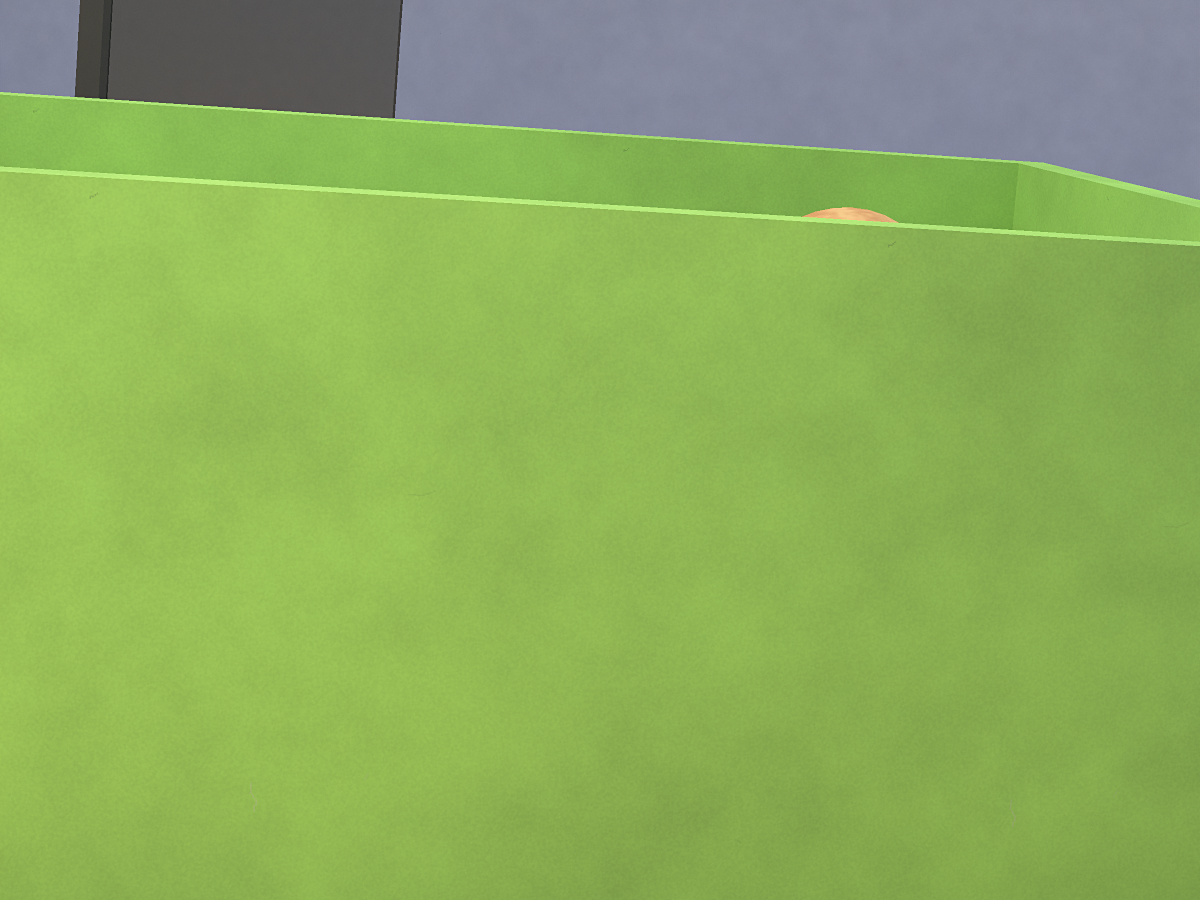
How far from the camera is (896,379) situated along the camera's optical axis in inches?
30.67

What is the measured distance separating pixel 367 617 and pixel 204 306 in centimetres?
8.2

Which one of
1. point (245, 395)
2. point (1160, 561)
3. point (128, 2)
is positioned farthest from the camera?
point (128, 2)

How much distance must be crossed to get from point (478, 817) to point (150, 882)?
0.078 metres

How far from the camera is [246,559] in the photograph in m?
0.753

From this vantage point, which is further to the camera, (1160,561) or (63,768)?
(1160,561)

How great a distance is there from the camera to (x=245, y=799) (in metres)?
0.763

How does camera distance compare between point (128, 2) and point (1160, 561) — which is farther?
point (128, 2)

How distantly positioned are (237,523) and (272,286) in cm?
5.5

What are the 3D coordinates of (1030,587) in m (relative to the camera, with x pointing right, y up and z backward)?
(0.104, -0.033, -0.795)

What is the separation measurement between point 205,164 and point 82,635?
0.997 feet

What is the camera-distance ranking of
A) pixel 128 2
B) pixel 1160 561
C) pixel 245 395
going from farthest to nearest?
pixel 128 2 → pixel 1160 561 → pixel 245 395

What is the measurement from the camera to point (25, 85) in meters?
5.002

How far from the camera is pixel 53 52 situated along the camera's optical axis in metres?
4.981

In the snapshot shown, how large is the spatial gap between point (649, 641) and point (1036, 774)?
0.105m

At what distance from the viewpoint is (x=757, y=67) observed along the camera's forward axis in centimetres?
463.3

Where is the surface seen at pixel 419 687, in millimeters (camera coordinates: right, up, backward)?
(-42, -56, -767)

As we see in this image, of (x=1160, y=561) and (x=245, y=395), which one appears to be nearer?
(x=245, y=395)

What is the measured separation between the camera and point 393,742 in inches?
30.23

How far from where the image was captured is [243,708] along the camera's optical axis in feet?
2.490

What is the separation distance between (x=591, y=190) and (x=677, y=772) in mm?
311

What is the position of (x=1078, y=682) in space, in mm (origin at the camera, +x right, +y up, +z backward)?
(117, -57, -802)

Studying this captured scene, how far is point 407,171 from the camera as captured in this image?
1.036 metres
